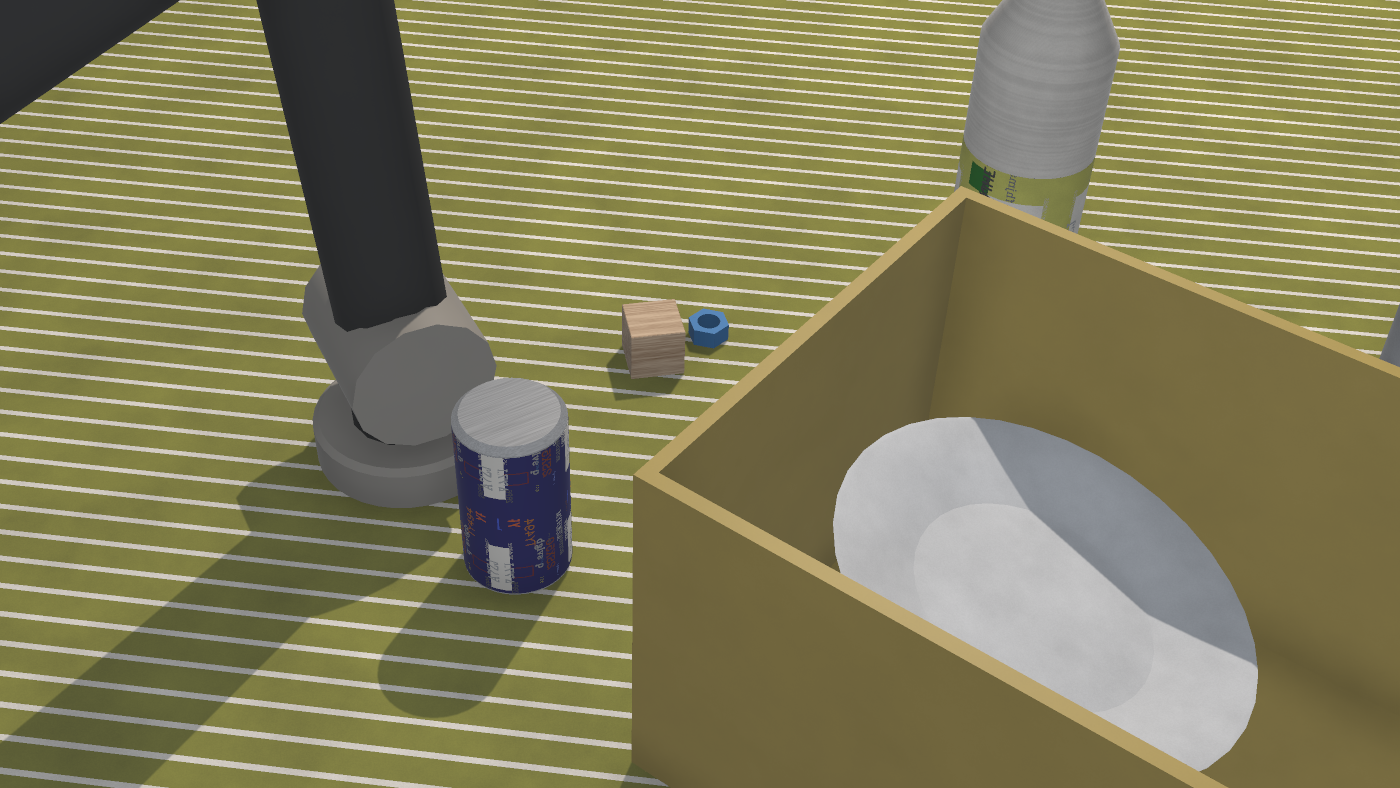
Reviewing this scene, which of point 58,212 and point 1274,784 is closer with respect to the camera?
point 1274,784

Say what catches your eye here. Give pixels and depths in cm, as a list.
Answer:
- can [513,484]: 89.8 cm
- block [653,338]: 109.4 cm

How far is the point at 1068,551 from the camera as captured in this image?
0.875 metres

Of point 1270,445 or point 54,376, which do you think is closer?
point 1270,445

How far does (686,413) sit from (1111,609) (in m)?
0.344

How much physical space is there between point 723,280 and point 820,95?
28.3 centimetres

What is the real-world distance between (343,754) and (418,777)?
45 mm

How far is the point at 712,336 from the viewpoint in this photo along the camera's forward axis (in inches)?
44.69

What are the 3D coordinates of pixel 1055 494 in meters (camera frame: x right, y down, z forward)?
(0.199, 0.056, 0.897)

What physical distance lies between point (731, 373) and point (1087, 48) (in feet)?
1.061

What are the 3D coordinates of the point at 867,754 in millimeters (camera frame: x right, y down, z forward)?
(77, 165, 735)

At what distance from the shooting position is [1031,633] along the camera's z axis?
82.2 centimetres

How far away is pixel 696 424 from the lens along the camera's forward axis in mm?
758

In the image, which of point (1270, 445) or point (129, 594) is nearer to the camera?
point (1270, 445)

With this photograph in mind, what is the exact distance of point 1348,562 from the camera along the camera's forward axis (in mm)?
878

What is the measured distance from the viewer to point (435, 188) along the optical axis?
1280 millimetres

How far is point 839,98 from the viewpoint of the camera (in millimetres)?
1402

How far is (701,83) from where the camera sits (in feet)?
4.639
